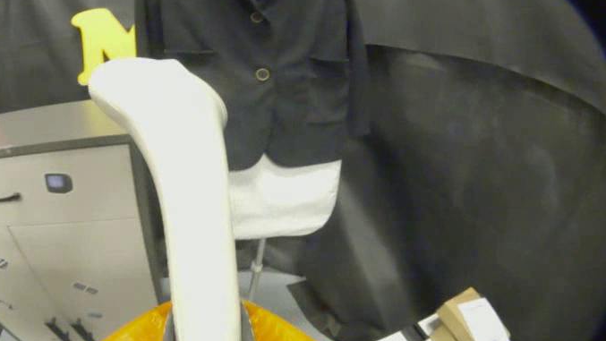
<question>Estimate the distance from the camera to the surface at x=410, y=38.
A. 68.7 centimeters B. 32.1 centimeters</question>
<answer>A</answer>
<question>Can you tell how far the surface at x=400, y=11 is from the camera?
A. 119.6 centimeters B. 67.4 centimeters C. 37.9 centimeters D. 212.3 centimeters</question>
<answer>B</answer>
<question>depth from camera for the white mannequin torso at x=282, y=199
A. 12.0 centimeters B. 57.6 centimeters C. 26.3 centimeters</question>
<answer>B</answer>
